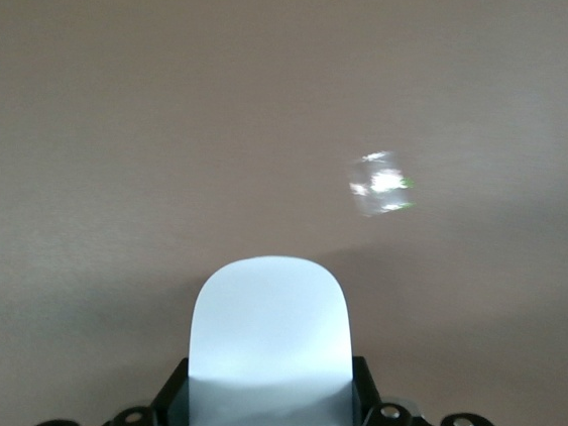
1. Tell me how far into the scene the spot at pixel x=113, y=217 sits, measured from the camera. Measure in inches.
8 in
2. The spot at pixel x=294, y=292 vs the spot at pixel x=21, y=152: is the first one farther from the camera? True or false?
False
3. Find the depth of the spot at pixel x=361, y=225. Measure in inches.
8 in
